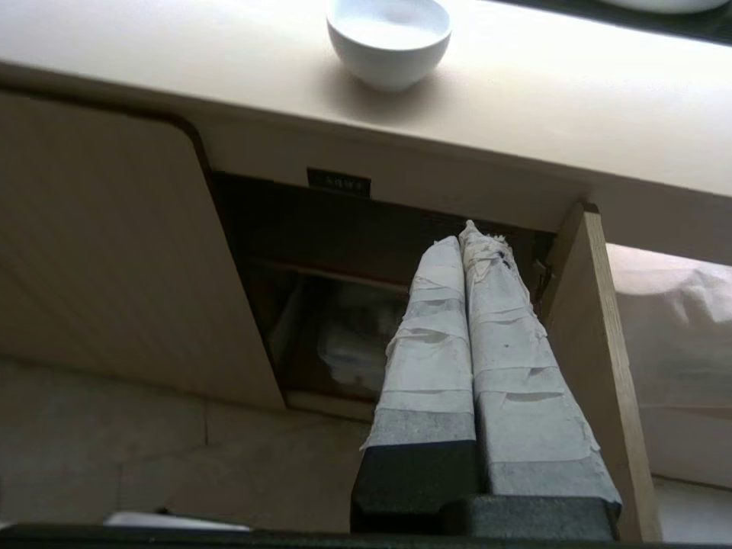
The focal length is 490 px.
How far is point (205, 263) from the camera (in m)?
0.66
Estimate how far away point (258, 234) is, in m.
0.89
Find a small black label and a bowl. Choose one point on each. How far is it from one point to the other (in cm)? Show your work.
Small black label: pixel (326, 180), depth ≈ 52.5 cm
Bowl: pixel (387, 33), depth ≈ 48.8 cm
Offset in the image plane ≈ 15.6 cm
Depth offset = 52.5 − 48.8 = 3.7 cm
Total distance = √(offset in the image plane² + depth offset²) = √(15.6² + 3.7²) = 16.0 cm
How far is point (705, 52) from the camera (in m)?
0.59
